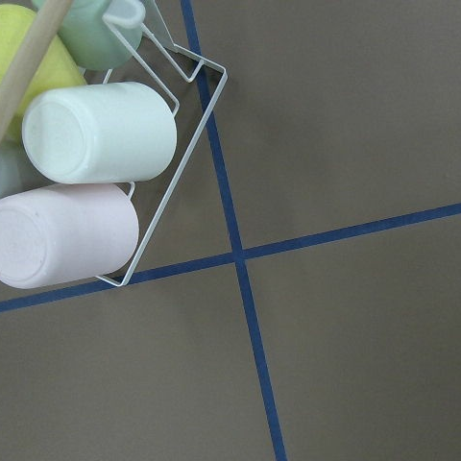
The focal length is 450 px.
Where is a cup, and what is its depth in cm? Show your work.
Pixel: (59, 232)
Edges: (48, 187), (68, 280)
Size in pixels = √((68 − 48)² + (280 − 187)²) = 95 px
Physical size ≈ 6.1 cm
Distance from the camera = focal length × physical size / size in pixels = 450 × 6.1 / 95 = 28.9 cm
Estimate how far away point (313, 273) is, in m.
0.420
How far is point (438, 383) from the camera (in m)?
0.411
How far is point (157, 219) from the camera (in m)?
0.424
